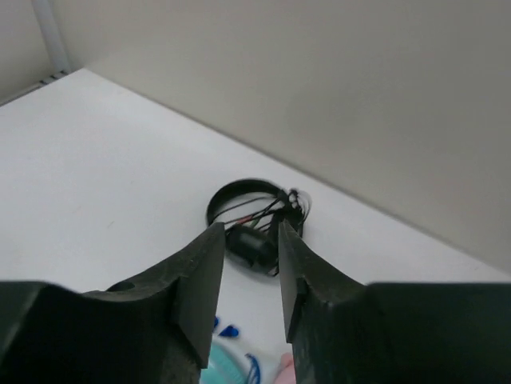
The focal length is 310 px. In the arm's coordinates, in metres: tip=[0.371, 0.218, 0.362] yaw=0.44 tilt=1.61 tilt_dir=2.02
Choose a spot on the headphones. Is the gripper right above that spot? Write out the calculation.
Headphones: pixel (251, 244)
Spot straight below the gripper: (216, 370)
Gap right in the picture ≈ 0.033 m
Gap up in the picture ≈ 0.174 m
Picture right, in the arm's axes = (cos(yaw), sin(yaw)) = (cos(0.44), sin(0.44)) = (0.905, 0.426)
Picture up, in the arm's axes = (-sin(yaw), cos(yaw)) = (-0.426, 0.905)
Move = gap right × picture right + gap up × picture up = 0.033 × (0.905, 0.426) + 0.174 × (-0.426, 0.905) = (-0.044, 0.172) m
Goal = tip + move = (0.371, 0.218) + (-0.044, 0.172) = (0.327, 0.390) m
Length of the move = √((-0.044)² + 0.172²) = 0.178 m
Lined up (within 0.02 m)? 0.178 ≥ 0.02, so no
